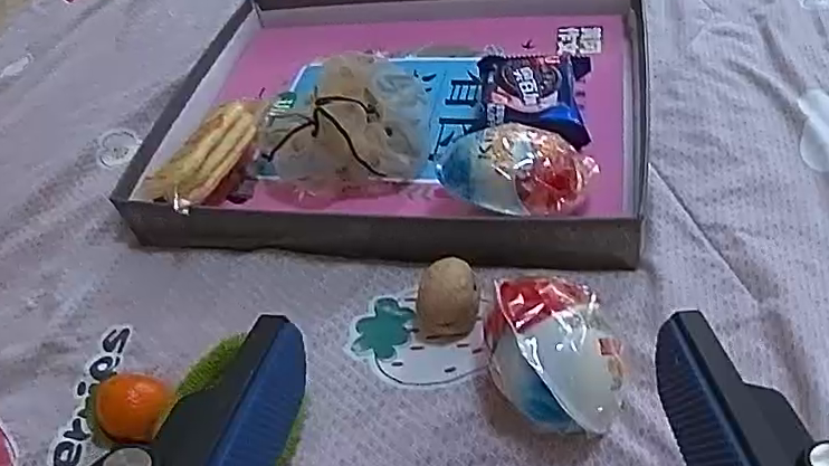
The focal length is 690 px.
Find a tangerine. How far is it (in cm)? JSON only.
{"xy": [129, 402], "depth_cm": 26.4}
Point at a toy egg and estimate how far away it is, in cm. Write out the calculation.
Position in the image: (450, 286)
Endpoints: (447, 258), (447, 338)
Size in pixels = 338 - 258 = 80 px
Real size ~ 3.6 cm
Depth = focal length * real size / size in pixels = 690 * 3.6 / 80 = 31.1 cm
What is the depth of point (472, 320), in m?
0.298
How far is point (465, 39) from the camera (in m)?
0.479
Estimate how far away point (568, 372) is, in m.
0.236
